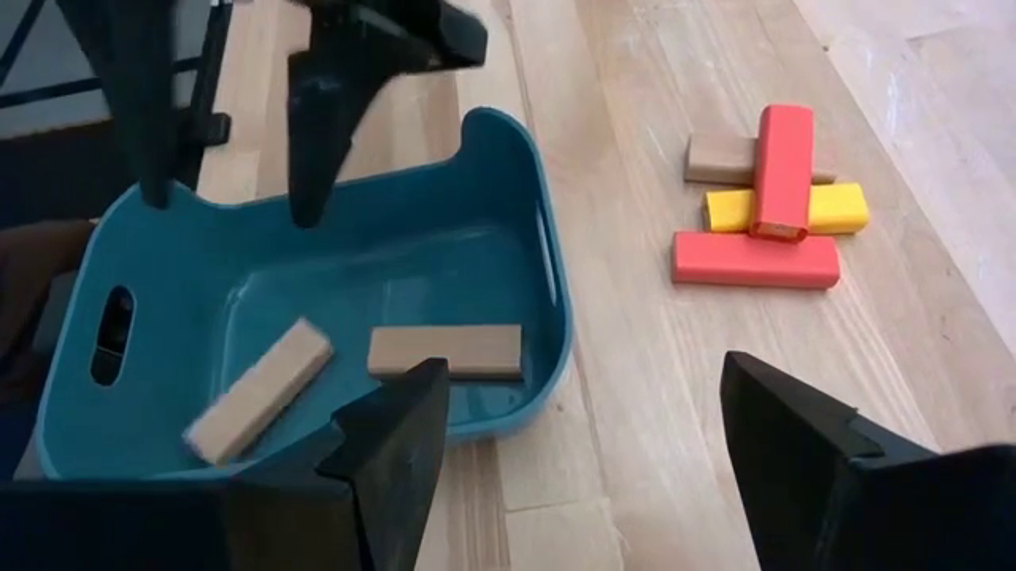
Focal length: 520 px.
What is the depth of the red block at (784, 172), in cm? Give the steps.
Physical span ≈ 2.5 cm
Edge pixels: (756, 170), (809, 175)
Span in the image = sqrt((809 - 756)^2 + (175 - 170)^2) = 53 px
Distance = focal length * physical span / span in the image = 520 * 2.5 / 53 = 24.5 cm
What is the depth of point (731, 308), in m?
0.254
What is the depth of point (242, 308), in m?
0.290
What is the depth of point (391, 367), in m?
0.246
